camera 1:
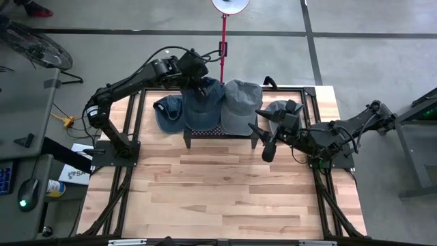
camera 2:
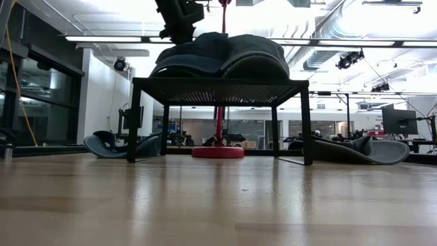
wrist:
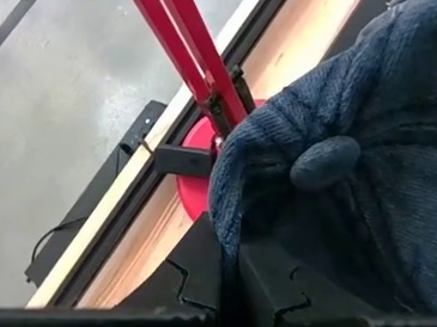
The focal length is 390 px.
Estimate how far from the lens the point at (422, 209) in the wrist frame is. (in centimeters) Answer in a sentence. Its depth is about 12.5 centimeters.
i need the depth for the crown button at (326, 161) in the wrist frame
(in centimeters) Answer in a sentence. Its depth is about 11.0 centimeters.
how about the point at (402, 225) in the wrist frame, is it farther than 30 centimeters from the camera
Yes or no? No.
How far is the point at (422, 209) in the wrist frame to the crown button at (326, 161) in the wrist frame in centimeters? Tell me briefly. About 3.9 centimeters, straight-line.
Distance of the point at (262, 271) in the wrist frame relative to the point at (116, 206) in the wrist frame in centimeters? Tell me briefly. approx 33.2 centimeters
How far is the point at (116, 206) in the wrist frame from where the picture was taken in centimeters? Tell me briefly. 38.3 centimeters.
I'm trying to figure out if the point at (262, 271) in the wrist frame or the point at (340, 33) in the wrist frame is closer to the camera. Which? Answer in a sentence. Pretty sure it's the point at (262, 271) in the wrist frame.
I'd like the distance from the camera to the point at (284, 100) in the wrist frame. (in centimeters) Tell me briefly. Roughly 11.1 centimeters.
